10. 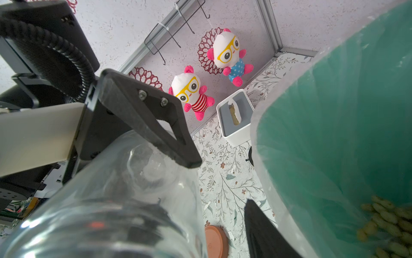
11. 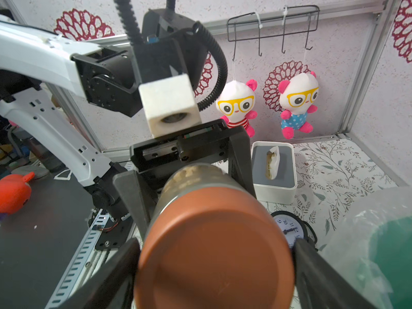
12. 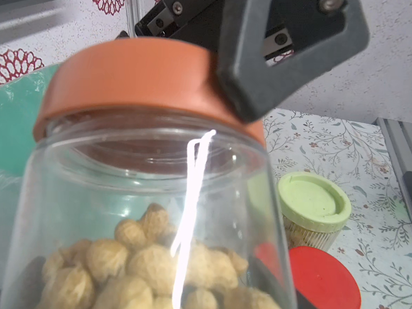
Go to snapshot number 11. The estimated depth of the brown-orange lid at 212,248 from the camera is 7.9 cm.
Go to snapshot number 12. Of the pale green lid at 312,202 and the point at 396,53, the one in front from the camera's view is the pale green lid at 312,202.
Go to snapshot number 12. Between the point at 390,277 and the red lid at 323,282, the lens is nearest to the red lid at 323,282.
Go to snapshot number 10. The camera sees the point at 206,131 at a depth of 64.2 cm.
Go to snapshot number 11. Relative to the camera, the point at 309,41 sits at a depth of 49.6 cm.
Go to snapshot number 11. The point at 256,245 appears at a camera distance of 8.1 cm.
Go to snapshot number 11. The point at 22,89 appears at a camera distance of 31.1 cm.
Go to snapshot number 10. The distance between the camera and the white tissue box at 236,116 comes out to 49.0 cm.
